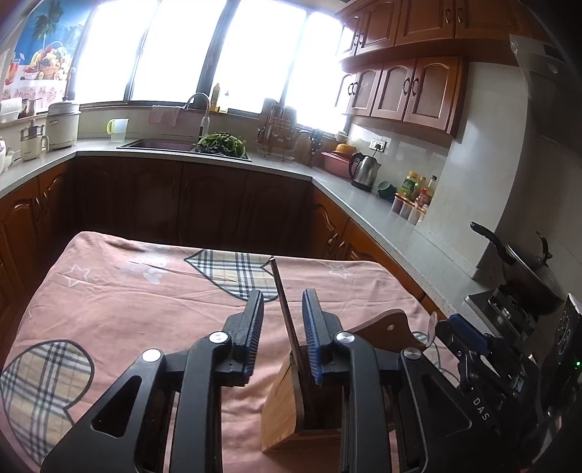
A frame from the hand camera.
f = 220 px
pixel (158,186) depth beyond the pink patterned cloth at (138,302): 77 centimeters
pixel (212,179) depth beyond pixel (392,287): 62 centimeters
pixel (131,192) depth beyond pixel (112,327): 80 centimeters
pixel (343,129) depth beyond pixel (327,245): 82 centimeters
line length the pink patterned cloth at (138,302) to pixel (343,129): 207 centimeters
d(pixel (131,192), pixel (158,186)): 18 centimeters
